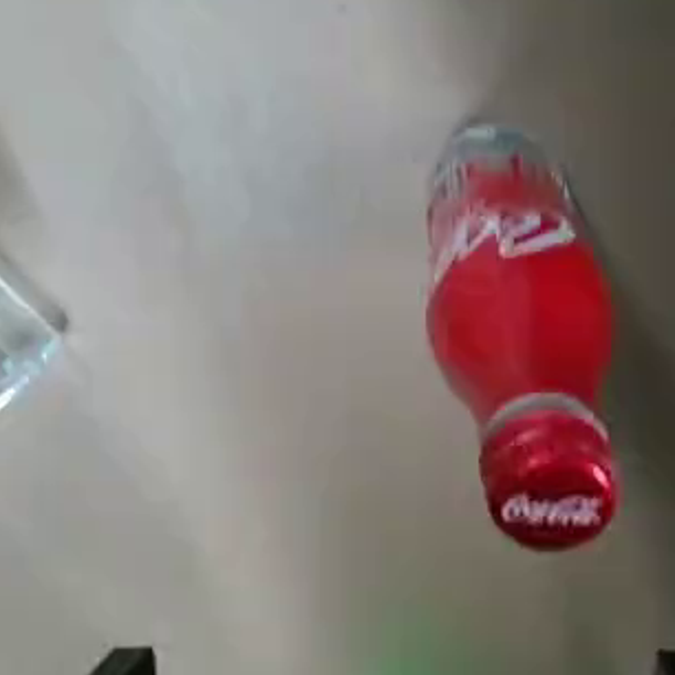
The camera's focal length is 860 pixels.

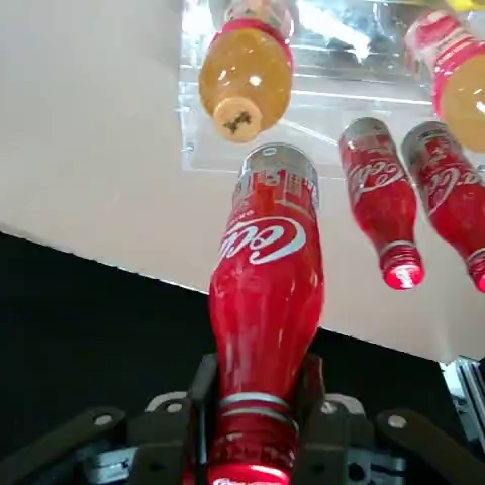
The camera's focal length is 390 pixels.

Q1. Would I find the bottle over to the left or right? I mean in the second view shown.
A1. right

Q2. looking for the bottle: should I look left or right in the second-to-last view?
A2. right

